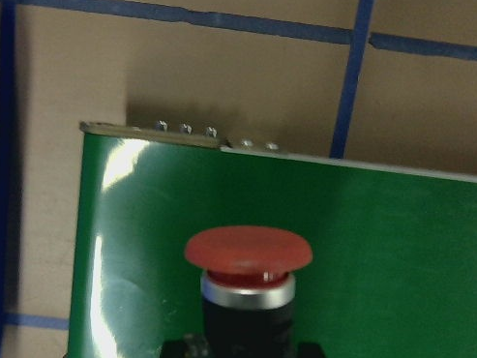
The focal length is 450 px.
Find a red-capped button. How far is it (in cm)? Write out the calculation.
Location: (227, 249)
Edge pixels: (185, 250), (311, 250)
Size in pixels = 311 - 185 = 126 px
Real size ≈ 4.0 cm
Depth = focal length * real size / size in pixels = 450 * 4.0 / 126 = 14.3 cm
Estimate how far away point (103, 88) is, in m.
0.315
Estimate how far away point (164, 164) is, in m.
0.260
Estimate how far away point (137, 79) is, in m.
0.314
